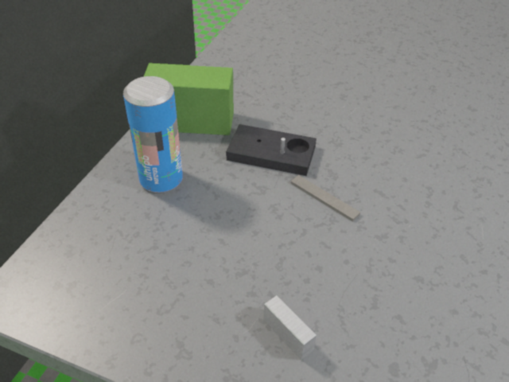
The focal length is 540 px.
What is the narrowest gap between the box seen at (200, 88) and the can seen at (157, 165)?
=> approx. 6.7 cm
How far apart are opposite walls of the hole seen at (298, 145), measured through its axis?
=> approx. 3.0 cm
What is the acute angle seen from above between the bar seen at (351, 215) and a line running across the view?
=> approx. 42 deg
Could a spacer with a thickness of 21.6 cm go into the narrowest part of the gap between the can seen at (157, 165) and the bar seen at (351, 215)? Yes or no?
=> no
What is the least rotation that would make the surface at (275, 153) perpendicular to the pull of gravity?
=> approx. 0 deg
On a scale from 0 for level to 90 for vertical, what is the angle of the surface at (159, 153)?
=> approx. 90 deg
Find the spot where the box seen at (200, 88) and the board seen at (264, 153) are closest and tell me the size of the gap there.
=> approx. 1.0 cm
